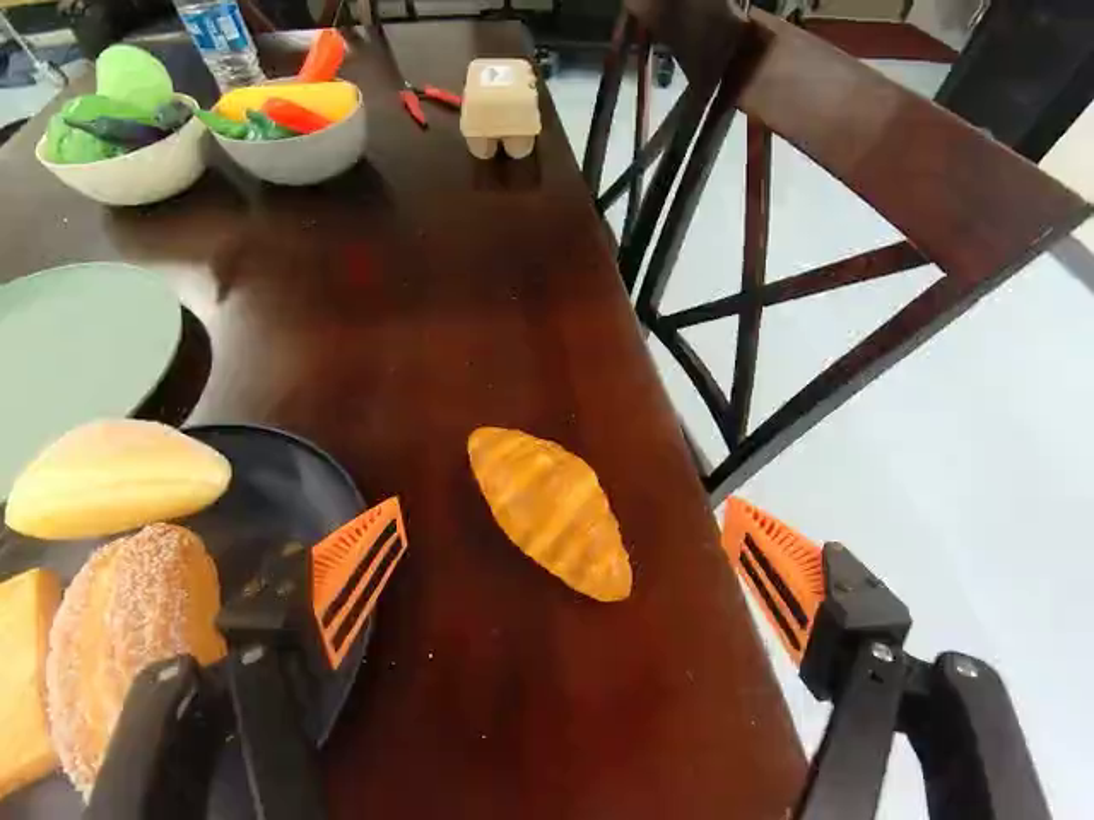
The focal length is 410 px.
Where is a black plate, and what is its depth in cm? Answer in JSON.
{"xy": [291, 494], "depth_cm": 27.6}
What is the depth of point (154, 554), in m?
0.20
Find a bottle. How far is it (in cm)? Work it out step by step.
Location: (214, 24)
Edges: (199, 49), (246, 29)
Span in pixels = √((246 − 199)² + (49 − 29)²) = 51 px
Physical span ≈ 5.9 cm
Depth = focal length × physical span ÷ span in pixels = 410 × 5.9 ÷ 51 = 47.4 cm
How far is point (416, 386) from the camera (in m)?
0.33
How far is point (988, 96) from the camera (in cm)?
185.8
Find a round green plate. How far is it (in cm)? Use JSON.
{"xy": [105, 371], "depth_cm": 33.7}
